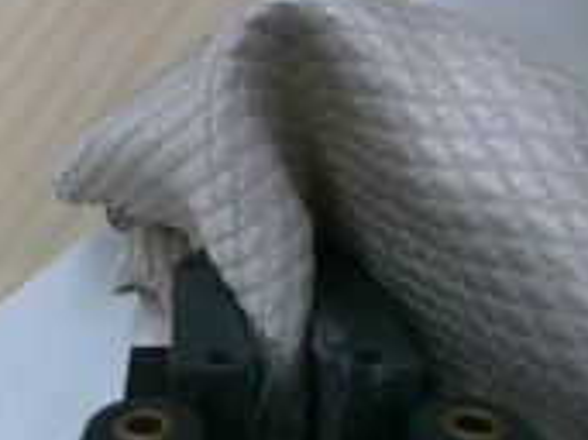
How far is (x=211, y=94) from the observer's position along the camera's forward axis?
0.278 feet

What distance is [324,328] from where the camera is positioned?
0.275 feet

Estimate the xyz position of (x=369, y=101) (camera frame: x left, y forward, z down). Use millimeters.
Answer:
(-8, 84, -13)

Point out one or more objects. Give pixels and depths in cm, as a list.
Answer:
- beige quilted cloth [507,187]: 8.0 cm

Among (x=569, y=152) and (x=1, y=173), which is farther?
(x=1, y=173)

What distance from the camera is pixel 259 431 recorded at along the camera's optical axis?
8.1 centimetres

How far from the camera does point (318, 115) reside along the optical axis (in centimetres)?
8.9

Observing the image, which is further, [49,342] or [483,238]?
[49,342]

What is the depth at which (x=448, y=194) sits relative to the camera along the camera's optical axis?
0.082 meters

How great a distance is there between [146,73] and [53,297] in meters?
0.062

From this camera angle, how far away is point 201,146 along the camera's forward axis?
8.7 cm

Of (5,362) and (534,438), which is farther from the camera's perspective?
(5,362)

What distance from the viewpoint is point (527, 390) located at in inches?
3.42

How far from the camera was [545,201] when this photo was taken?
0.260 feet

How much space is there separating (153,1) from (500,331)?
0.433 ft

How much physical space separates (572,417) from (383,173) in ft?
0.110

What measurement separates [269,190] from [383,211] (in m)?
0.014

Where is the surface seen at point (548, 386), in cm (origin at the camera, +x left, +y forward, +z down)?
(-2.7, 8.4, 1.8)
